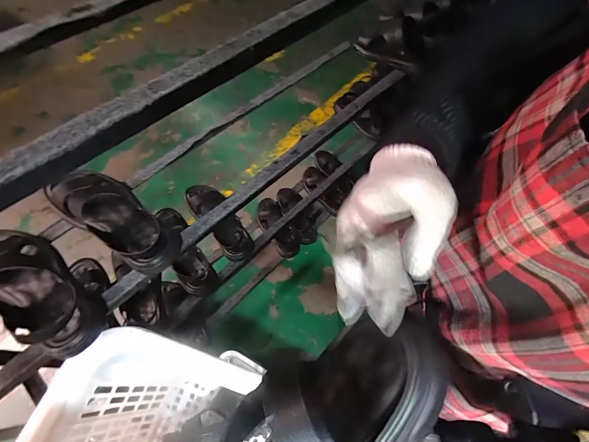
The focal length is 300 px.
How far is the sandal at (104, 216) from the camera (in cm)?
54.7
